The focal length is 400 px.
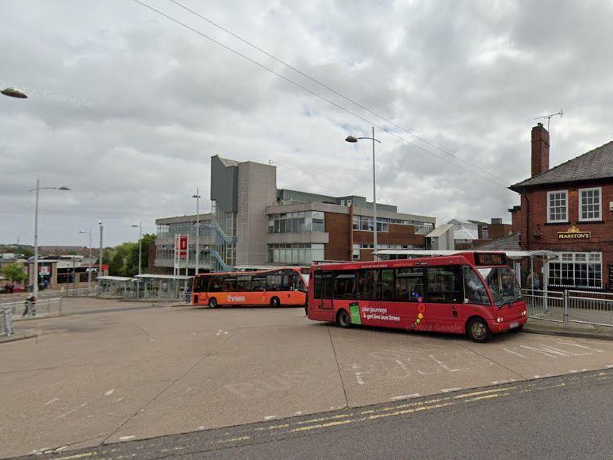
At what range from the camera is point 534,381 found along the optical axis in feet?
24.3

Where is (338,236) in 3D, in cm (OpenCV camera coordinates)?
(358, 77, 4563)

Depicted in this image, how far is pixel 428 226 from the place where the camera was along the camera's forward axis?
2260 inches

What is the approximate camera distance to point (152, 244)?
72154 millimetres

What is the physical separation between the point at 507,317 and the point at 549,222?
470 inches

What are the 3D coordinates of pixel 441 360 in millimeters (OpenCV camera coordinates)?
(3091, 2995, 9261)

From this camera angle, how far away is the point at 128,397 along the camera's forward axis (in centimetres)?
715

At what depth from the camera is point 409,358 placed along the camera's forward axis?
31.6 ft

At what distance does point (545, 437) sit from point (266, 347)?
7.64m

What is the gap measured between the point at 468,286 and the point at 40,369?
1141 cm

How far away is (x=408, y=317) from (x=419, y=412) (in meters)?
7.31

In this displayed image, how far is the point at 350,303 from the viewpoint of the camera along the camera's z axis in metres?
15.3

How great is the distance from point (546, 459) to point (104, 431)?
564 centimetres

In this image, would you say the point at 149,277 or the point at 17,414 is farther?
the point at 149,277

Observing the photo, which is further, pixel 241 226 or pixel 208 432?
pixel 241 226

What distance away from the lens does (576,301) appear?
1368 centimetres

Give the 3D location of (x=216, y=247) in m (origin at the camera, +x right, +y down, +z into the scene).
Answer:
(-11.67, 2.34, 52.49)

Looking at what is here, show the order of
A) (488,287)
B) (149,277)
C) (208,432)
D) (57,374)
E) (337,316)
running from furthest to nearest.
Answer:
1. (149,277)
2. (337,316)
3. (488,287)
4. (57,374)
5. (208,432)

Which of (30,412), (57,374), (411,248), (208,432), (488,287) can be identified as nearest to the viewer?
(208,432)

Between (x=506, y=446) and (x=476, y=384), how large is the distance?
2590 millimetres

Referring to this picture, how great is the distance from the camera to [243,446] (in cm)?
502

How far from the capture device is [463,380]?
758 cm

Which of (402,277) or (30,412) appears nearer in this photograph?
(30,412)
